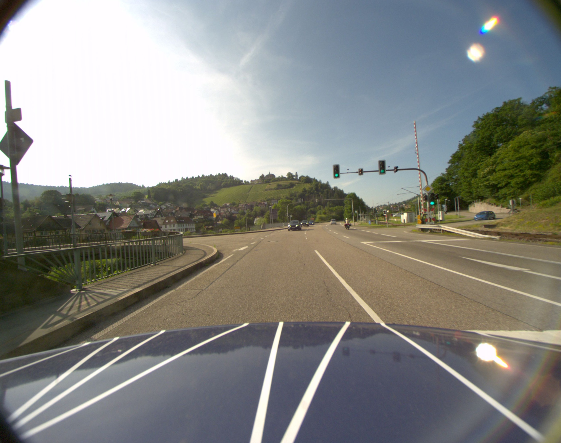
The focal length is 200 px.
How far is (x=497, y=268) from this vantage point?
21.8ft

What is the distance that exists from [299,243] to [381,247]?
633cm

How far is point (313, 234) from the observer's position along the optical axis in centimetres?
2704

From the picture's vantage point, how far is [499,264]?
741cm

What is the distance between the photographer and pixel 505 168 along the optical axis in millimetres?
45152

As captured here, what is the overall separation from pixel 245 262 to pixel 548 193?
1525 inches

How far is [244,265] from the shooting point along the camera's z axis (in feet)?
25.6

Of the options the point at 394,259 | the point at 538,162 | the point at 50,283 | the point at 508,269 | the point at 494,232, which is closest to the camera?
the point at 50,283

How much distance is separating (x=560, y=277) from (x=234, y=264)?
10119 mm

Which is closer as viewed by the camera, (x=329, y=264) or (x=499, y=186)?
(x=329, y=264)

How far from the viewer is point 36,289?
3.57m

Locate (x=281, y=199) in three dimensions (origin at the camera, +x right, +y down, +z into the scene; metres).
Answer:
(0.06, -8.74, 72.17)

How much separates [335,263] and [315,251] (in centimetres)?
357

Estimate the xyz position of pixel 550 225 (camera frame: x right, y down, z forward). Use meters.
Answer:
(23.87, 0.12, 17.46)

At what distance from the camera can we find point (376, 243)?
15.2 metres

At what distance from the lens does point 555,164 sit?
131 feet

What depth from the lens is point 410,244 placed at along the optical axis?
44.3 feet

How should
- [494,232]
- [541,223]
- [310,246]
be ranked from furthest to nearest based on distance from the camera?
1. [494,232]
2. [541,223]
3. [310,246]

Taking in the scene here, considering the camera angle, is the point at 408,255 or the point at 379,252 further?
the point at 379,252

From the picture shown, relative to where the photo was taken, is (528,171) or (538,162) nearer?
(538,162)

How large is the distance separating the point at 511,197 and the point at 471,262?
64.1 meters

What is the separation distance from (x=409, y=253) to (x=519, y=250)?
524cm

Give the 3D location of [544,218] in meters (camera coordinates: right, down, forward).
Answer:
(25.63, -0.55, 19.20)
